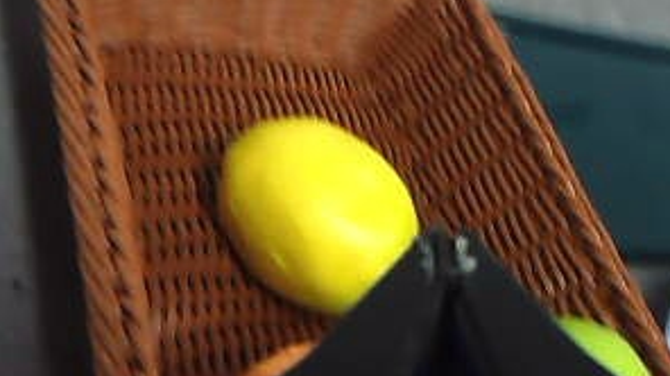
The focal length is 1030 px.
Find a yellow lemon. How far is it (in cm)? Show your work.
Location: (313, 211)
Edge pixels: (246, 269), (369, 146)
Apparent size = sqrt((369 - 246)**2 + (269 - 146)**2) = 174 px
Actual size ~ 5.8 cm
Depth = focal length * actual size / apparent size = 1030 * 5.8 / 174 = 34.3 cm
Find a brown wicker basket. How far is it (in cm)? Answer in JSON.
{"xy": [170, 21], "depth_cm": 41.7}
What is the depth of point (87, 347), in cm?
32.2
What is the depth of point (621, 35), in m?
0.616
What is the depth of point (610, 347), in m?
0.323
